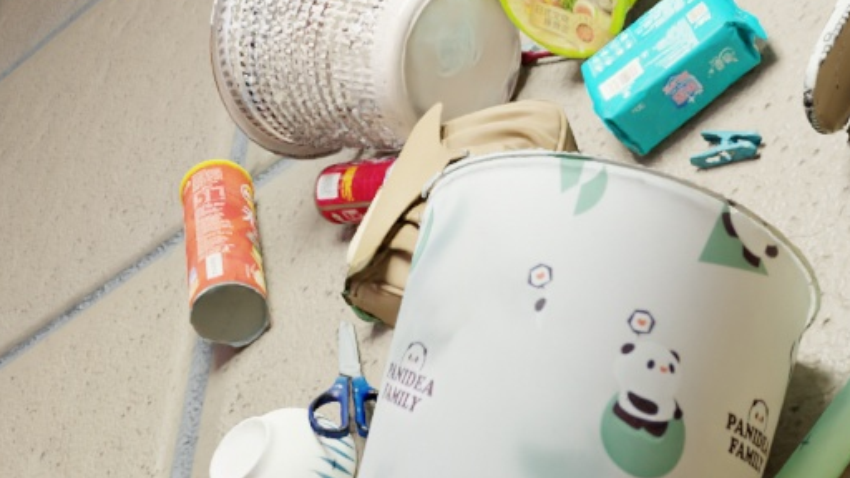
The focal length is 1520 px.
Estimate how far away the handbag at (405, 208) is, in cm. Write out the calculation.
Edge pixels: (346, 301), (556, 103)
Physical size across the line of sight ≈ 20.6 cm
Size in pixels = √((556 − 346)² + (301 − 103)²) = 289 px
Distance = focal length × physical size / size in pixels = 1520 × 20.6 / 289 = 108.3 cm
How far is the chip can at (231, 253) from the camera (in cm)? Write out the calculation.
Edge pixels: (217, 160), (233, 347)
Physical size across the line of sight ≈ 17.2 cm
Size in pixels = √((233 − 217)² + (347 − 160)²) = 188 px
Distance = focal length × physical size / size in pixels = 1520 × 17.2 / 188 = 139.1 cm
